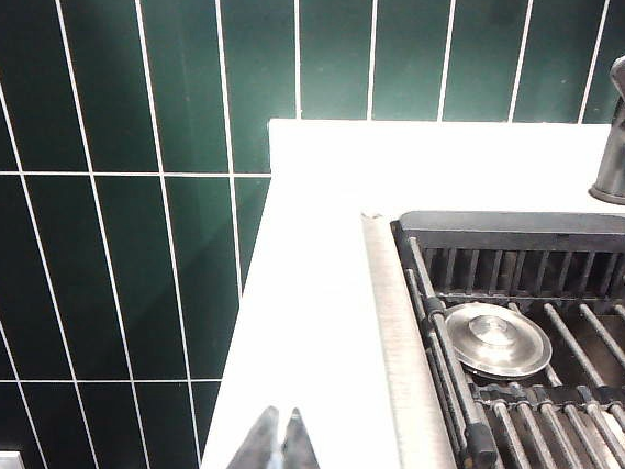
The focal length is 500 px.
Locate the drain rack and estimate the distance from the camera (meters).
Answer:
(543, 401), 0.340 meters

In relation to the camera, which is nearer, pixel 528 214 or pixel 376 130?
pixel 528 214

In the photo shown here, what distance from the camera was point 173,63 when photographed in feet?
1.70

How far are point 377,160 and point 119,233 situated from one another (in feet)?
1.05

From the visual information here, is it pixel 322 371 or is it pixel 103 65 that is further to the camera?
pixel 103 65

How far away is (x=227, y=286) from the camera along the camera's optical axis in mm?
643

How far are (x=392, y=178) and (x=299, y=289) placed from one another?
0.24m

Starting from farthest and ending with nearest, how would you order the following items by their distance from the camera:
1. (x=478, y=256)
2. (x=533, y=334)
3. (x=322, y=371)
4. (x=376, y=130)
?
1. (x=376, y=130)
2. (x=478, y=256)
3. (x=533, y=334)
4. (x=322, y=371)

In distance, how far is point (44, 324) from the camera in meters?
0.67

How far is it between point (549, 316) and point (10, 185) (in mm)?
585

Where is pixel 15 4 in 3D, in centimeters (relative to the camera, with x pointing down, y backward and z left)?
(-22.5, -49.7, 29.0)

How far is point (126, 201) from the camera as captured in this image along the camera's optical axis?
1.939ft

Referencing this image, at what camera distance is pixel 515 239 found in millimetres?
417

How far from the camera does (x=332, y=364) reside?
0.899ft

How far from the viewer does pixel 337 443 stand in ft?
0.75

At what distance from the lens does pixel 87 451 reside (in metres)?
0.78

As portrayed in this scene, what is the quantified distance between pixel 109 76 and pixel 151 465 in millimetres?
585

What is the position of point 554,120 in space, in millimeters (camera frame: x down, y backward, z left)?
(-125, -536, -264)
